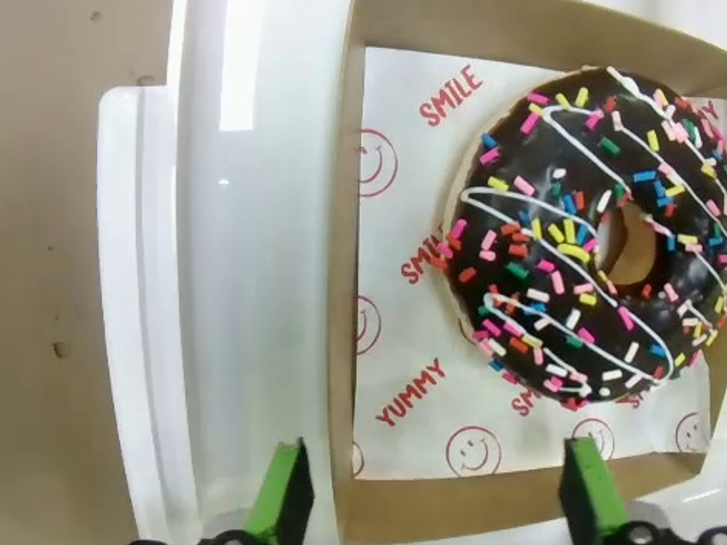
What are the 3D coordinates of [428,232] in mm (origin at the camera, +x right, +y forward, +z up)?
(18, 153, 11)

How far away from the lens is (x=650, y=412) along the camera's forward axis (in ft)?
0.57

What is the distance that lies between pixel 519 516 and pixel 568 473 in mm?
44

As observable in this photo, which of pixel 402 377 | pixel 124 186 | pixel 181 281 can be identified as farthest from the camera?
pixel 402 377

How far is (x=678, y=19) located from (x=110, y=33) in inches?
7.10

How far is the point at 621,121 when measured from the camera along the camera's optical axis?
0.396 feet

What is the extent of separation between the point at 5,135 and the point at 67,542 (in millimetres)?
137

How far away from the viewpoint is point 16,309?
145mm

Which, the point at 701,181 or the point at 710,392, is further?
the point at 710,392

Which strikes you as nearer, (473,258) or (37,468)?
(473,258)

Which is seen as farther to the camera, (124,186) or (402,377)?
(402,377)

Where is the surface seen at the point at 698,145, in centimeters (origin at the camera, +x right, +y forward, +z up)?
(8.7, 12.4, 3.4)

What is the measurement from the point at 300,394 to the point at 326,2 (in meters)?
0.11

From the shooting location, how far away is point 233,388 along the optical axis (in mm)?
156

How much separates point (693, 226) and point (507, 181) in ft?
0.18

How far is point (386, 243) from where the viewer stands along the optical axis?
0.15 m

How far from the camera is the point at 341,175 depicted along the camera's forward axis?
5.70 inches

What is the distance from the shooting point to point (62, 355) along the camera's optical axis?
15.0cm

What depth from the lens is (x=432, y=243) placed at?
15.4 centimetres

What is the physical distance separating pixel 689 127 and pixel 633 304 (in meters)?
0.05

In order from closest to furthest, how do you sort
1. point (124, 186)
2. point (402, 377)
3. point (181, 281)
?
point (124, 186), point (181, 281), point (402, 377)

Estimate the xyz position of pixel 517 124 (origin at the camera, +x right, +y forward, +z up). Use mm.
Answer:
(36, 125, 35)

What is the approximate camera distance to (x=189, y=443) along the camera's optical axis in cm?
13.9
